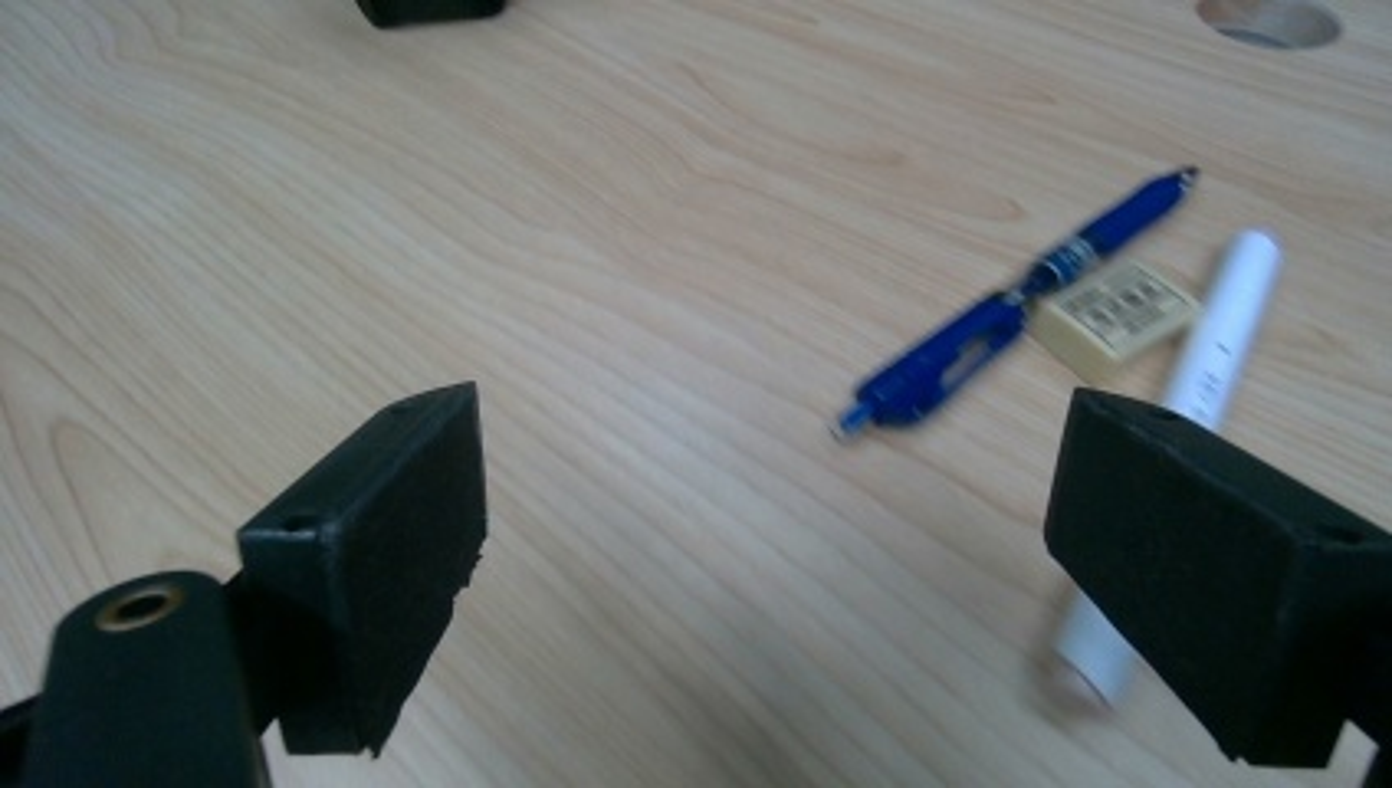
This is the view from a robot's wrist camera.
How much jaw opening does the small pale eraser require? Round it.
1 in
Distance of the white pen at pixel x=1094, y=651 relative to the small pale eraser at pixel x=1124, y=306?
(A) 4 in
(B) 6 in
A
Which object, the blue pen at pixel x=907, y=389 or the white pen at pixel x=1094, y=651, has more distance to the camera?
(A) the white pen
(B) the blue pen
B
